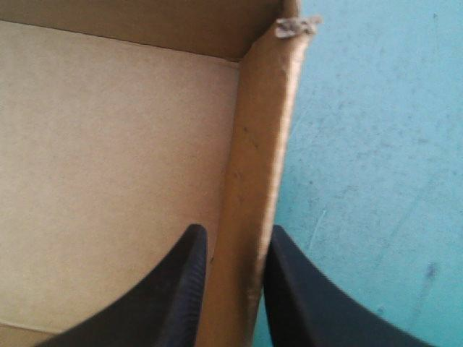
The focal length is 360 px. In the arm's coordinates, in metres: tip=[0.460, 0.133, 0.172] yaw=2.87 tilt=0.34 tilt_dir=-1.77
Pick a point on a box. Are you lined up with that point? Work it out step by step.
Box: at (145, 110)
Where the gripper would land: (234, 250)
Error right in the picture ≈ -0.052 m
Error up in the picture ≈ 0.056 m
Picture right, in the arm's axes = (cos(yaw), sin(yaw)) = (cos(2.87), sin(2.87)) = (-0.963, 0.268)
Picture up, in the arm's axes = (-sin(yaw), cos(yaw)) = (-0.268, -0.963)
Move = error right · picture right + error up · picture up = -0.052 · (-0.963, 0.268) + 0.056 · (-0.268, -0.963) = (0.035, -0.068) m
New position = tip + move = (0.460, 0.133) + (0.035, -0.068) = (0.495, 0.065) m
Distance to move = √(0.035² + (-0.068)²) = 0.076 m
Lined up (within 0.02 m)? 0.076 ≥ 0.02, so no
